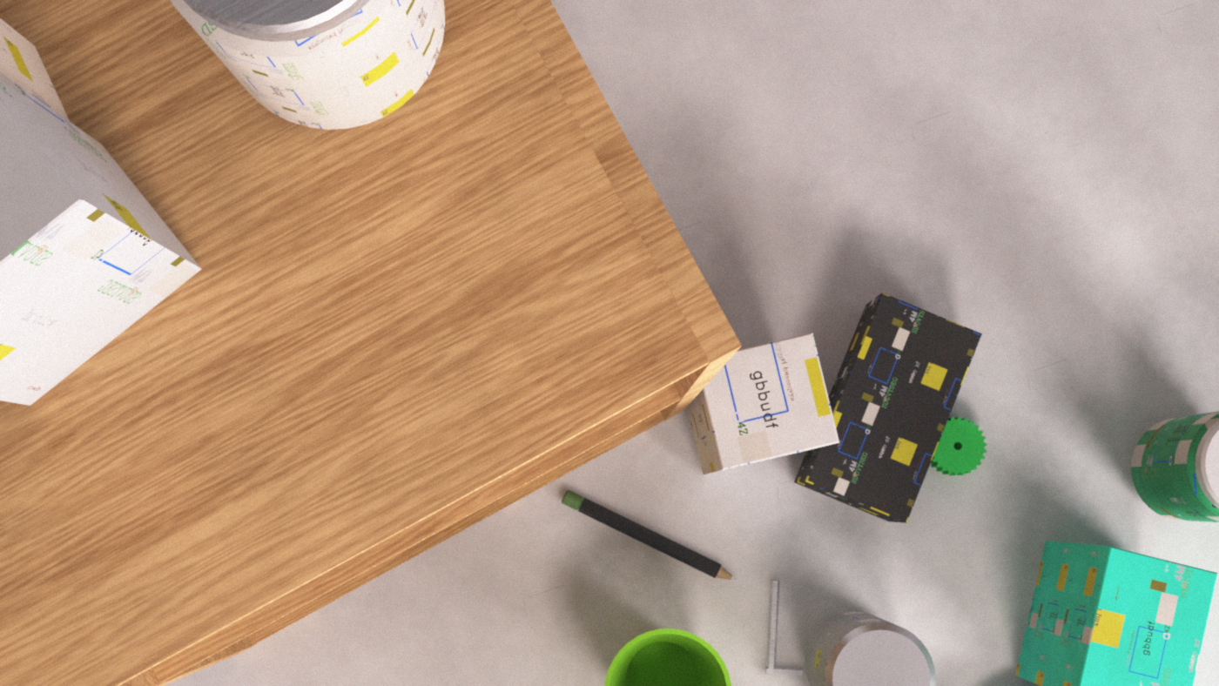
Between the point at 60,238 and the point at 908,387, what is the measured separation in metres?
0.710

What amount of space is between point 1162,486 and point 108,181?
0.759 meters

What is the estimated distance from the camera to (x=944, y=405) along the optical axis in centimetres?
119.6

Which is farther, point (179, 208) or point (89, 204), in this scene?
point (179, 208)

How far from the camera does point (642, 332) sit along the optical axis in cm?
73.6

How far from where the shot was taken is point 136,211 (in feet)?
2.223

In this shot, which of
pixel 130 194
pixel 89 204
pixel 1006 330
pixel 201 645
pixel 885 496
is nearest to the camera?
pixel 89 204

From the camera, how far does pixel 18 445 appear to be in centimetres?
73.2

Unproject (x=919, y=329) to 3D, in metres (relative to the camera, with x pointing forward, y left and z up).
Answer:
(1.200, -0.194, 0.008)

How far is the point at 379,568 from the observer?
124.8 centimetres

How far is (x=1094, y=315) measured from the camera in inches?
50.30

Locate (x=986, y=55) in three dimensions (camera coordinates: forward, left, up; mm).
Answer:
(1292, -254, 194)

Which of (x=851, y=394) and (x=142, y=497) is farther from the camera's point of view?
(x=851, y=394)

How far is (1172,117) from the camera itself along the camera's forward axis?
1.289 meters

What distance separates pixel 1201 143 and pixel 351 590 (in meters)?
0.638

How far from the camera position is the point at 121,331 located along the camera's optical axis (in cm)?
73.2

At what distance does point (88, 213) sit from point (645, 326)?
0.233 metres
